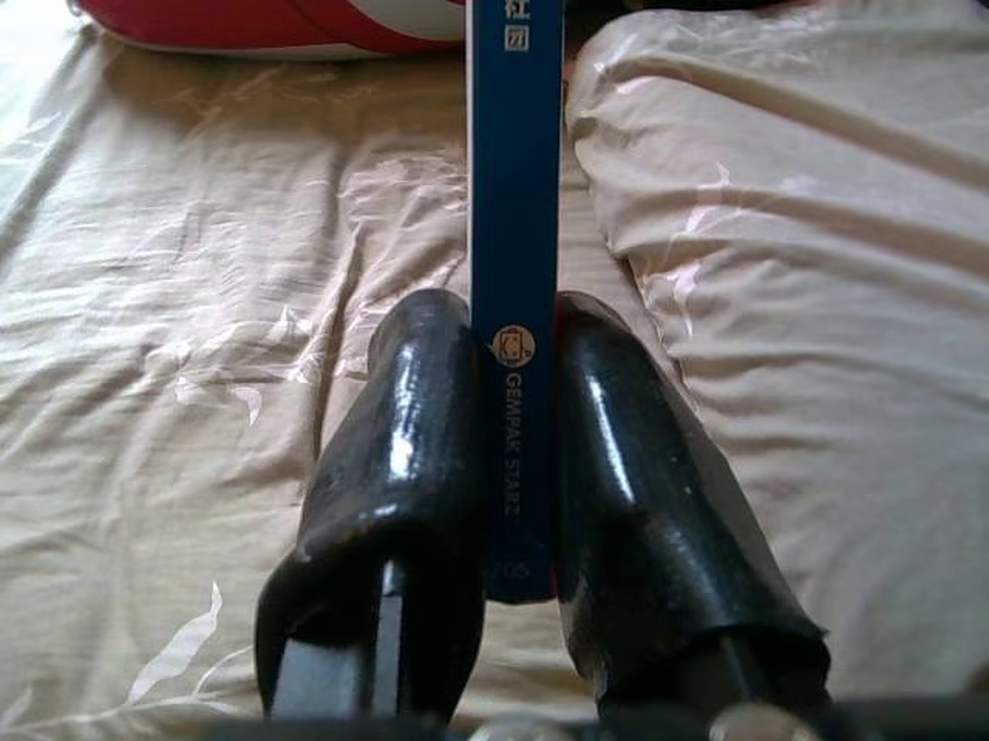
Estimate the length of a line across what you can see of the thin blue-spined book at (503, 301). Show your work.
True size: about 1.0 cm
Edge pixels: (470, 301), (553, 301)
Apparent size = 553 - 470 = 83 px
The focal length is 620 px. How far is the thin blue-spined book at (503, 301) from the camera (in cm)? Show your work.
Depth = focal length * true size / apparent size = 620 * 1.0 / 83 = 7.5 cm
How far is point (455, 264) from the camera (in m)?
0.519
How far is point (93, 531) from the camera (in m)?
0.383
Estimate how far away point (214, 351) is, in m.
0.461
